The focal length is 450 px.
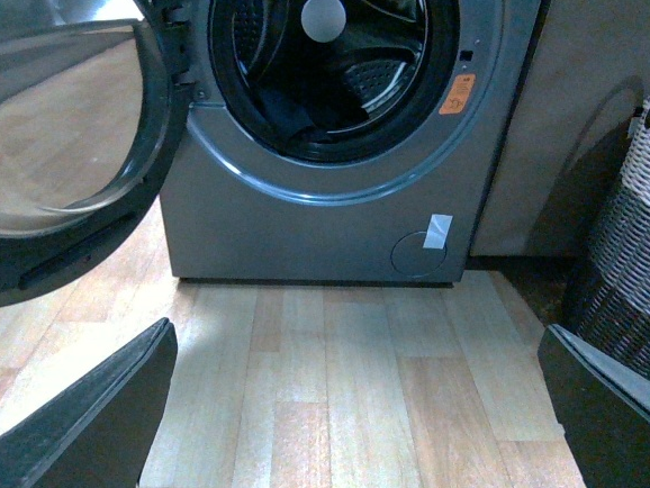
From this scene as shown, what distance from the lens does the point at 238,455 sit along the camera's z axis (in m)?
0.65

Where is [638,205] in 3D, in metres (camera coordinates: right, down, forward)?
(0.545, -0.067, 0.792)

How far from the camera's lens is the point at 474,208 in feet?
2.95

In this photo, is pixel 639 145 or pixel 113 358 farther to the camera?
pixel 639 145

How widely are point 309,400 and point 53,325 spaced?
1.670 ft

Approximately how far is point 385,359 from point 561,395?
2.468 feet

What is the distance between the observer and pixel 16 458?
6.0cm

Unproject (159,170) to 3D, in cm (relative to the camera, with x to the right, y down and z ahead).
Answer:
(-26.1, -11.6, 69.9)

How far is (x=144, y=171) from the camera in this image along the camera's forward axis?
63.0cm

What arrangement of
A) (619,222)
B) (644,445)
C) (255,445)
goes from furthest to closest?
1. (619,222)
2. (255,445)
3. (644,445)

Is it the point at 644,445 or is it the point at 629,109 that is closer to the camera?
the point at 644,445

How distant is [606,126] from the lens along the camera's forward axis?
2.707ft

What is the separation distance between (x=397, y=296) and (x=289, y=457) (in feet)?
1.42

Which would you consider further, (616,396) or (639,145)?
(639,145)

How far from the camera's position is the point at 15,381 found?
0.73m

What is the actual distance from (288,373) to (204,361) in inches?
5.95

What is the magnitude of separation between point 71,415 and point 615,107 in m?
0.95

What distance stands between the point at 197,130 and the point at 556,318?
2.641ft

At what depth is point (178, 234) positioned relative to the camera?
2.910 feet

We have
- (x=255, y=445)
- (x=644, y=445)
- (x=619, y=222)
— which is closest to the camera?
(x=644, y=445)

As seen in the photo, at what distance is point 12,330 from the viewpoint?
81.0 centimetres

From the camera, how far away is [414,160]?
0.83m

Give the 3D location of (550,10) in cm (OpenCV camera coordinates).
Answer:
(35.3, -36.5, 71.5)
